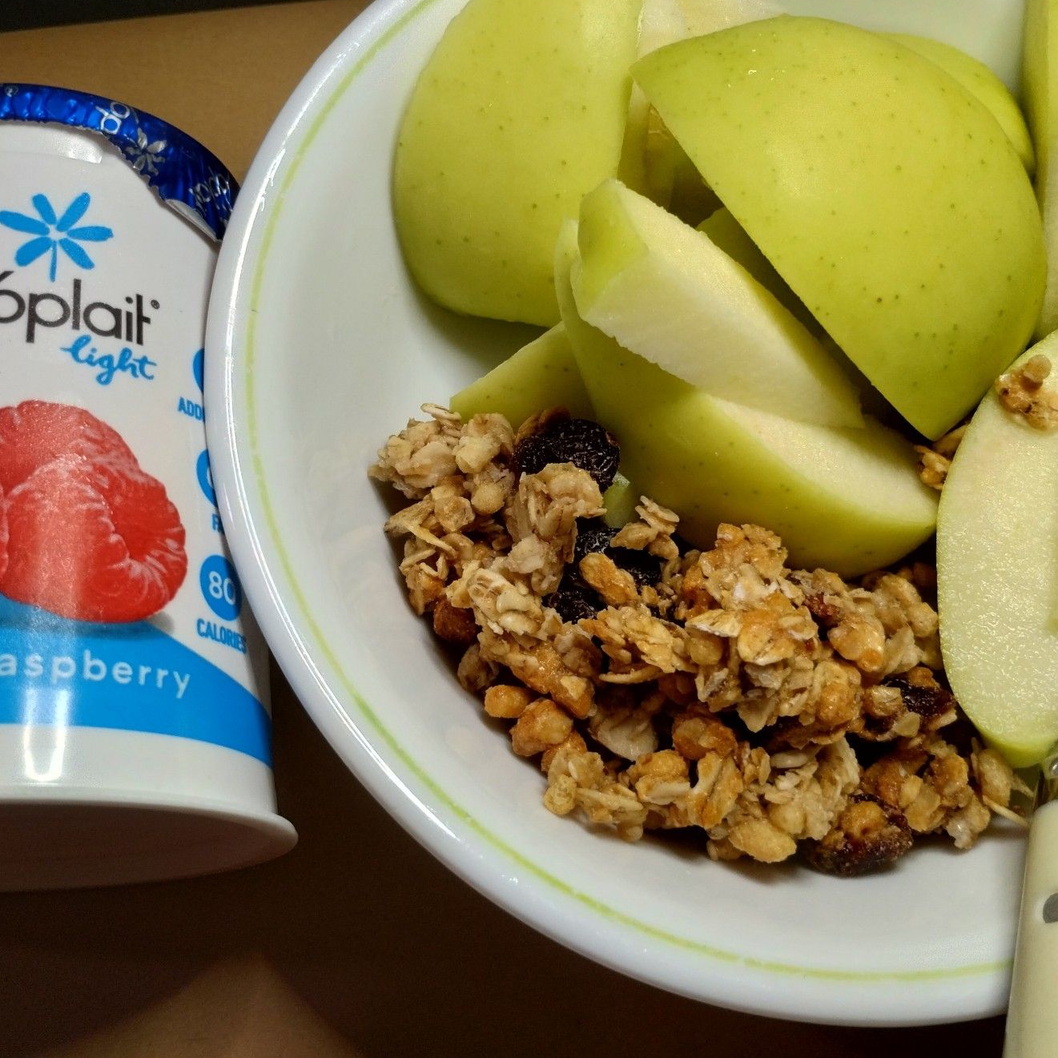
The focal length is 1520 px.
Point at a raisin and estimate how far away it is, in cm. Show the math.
Position in the image: (860, 838)
Endpoints: (807, 862), (903, 819)
Apparent size = sqrt((903 - 807)^2 + (862 - 819)^2) = 105 px
True size: about 1.4 cm
Distance from the camera = focal length * true size / apparent size = 1520 * 1.4 / 105 = 20.3 cm
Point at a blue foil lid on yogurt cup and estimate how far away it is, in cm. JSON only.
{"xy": [83, 113], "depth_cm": 20.8}
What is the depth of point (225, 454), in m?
0.21
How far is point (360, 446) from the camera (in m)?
0.23
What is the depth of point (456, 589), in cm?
21.1
